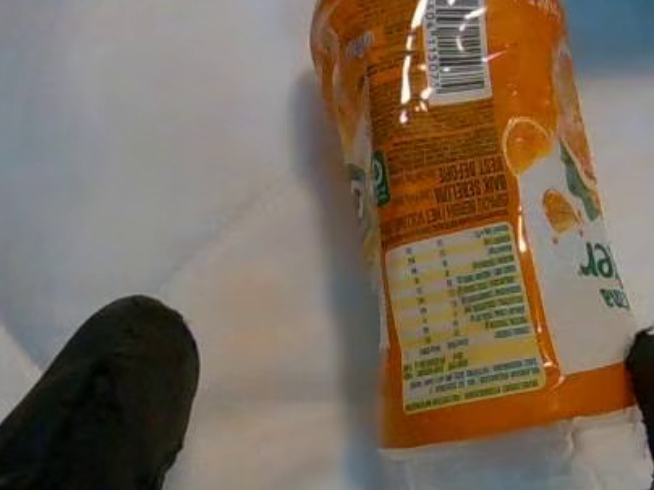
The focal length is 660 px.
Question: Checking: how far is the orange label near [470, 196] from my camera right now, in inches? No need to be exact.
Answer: Approximately 4 in.

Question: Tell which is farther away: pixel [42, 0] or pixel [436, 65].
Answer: Pixel [42, 0].

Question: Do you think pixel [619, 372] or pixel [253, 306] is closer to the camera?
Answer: Pixel [619, 372].

